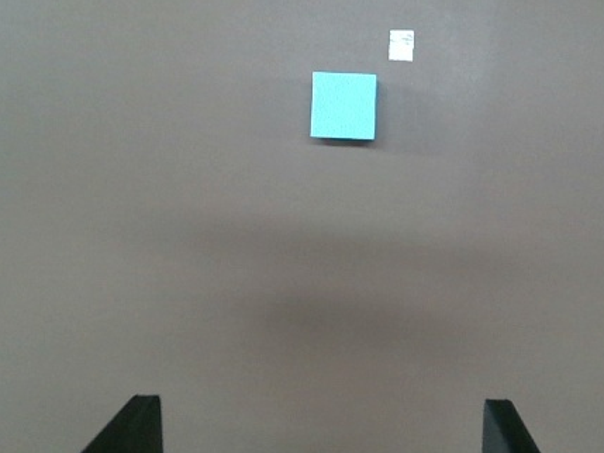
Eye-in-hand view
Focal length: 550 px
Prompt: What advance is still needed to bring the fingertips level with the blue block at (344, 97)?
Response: About 38 cm along the axis.

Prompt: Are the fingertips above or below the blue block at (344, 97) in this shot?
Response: The fingertips appear below the blue block at (344, 97) in the shot.

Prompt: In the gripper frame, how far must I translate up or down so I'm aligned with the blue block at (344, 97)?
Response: The gripper should go 13 cm up.

